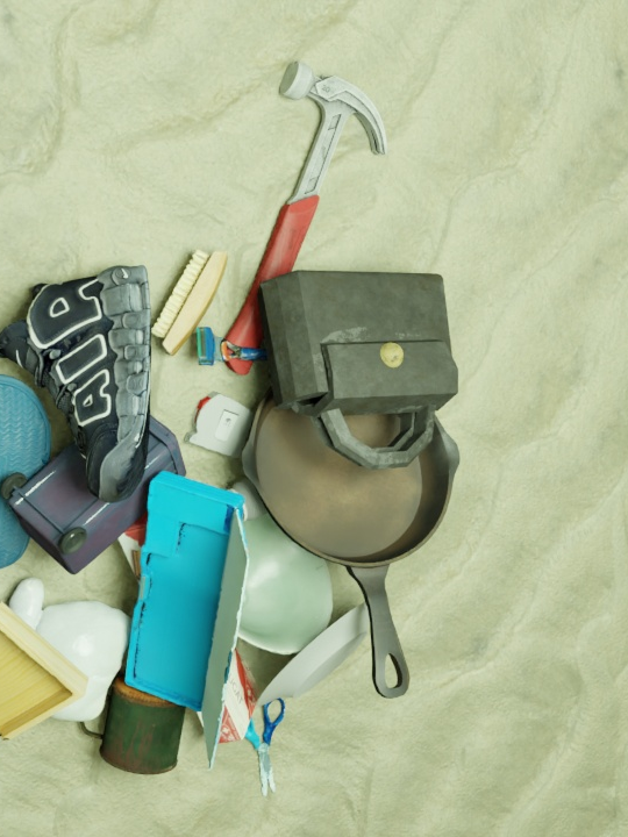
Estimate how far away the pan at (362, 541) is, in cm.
110.4
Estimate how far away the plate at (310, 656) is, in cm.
115.3
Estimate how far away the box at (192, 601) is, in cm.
102.4
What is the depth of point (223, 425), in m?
1.119
